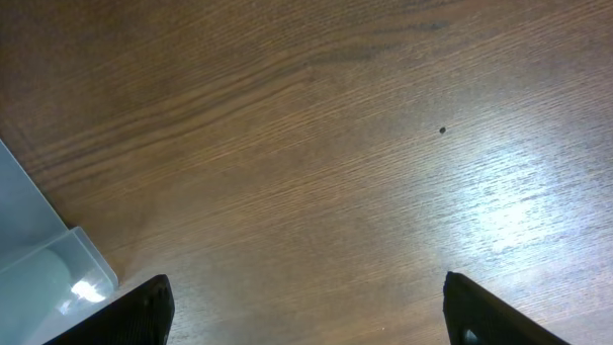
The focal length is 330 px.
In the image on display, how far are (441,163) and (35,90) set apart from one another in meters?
0.321

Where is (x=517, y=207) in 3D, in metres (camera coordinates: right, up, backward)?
(0.173, -0.029, -0.271)

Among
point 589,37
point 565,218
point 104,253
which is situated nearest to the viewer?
point 589,37

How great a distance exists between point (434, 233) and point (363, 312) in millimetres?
101

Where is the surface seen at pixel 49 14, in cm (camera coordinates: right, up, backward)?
(-18.5, 11.3, -23.0)

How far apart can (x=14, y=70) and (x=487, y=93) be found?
0.354m

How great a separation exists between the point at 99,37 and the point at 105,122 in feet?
0.206

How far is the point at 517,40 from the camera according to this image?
0.752 ft

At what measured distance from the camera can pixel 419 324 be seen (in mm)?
312

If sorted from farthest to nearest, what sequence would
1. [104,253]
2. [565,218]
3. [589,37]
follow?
[104,253], [565,218], [589,37]

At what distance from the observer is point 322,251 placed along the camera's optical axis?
288mm

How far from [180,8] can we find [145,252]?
0.207m

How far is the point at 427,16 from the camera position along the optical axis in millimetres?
226

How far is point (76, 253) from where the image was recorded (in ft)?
0.948

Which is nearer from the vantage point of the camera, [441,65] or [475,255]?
[441,65]

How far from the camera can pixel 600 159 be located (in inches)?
10.08

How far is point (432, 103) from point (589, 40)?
4.35 inches

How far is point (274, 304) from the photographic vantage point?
0.309 metres

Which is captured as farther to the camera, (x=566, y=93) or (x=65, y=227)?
(x=65, y=227)

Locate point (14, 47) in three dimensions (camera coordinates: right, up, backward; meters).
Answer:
(-0.217, 0.093, -0.238)

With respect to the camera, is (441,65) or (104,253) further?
(104,253)

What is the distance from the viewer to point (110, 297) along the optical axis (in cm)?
31.0

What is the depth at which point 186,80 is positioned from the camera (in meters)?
0.243
